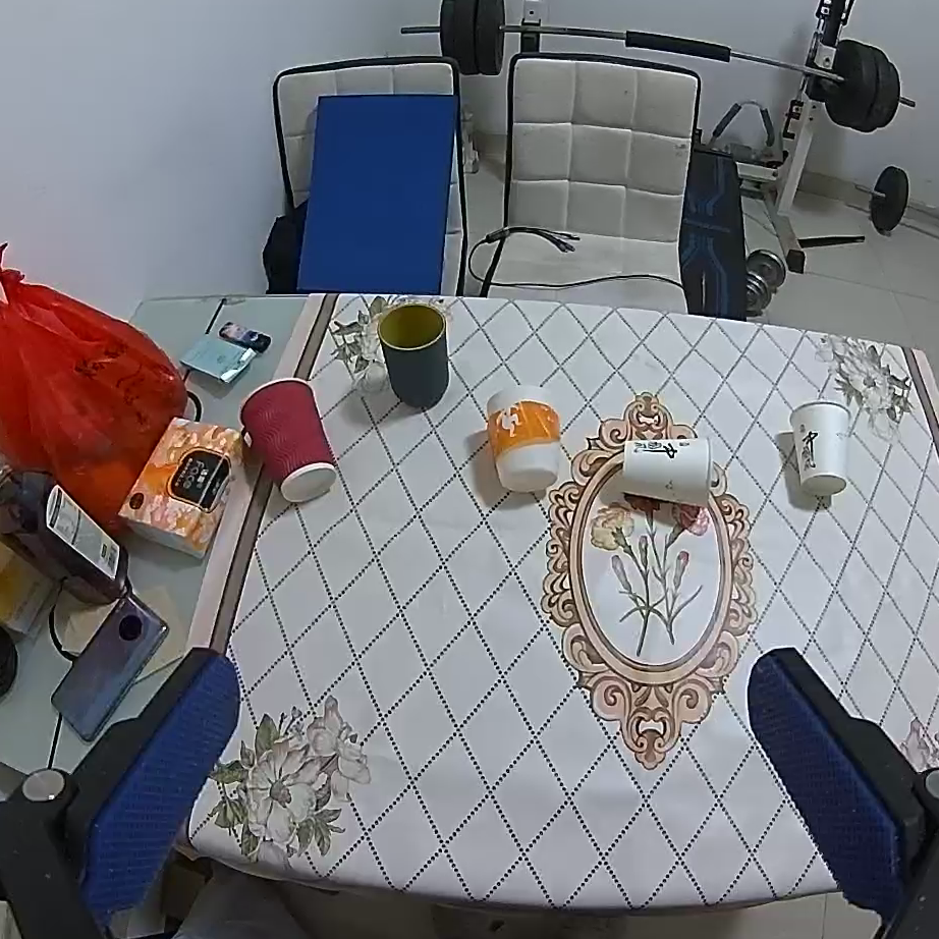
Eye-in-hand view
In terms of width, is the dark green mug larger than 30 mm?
yes
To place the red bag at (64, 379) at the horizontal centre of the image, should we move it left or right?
right
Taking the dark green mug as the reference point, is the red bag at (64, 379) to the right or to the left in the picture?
left
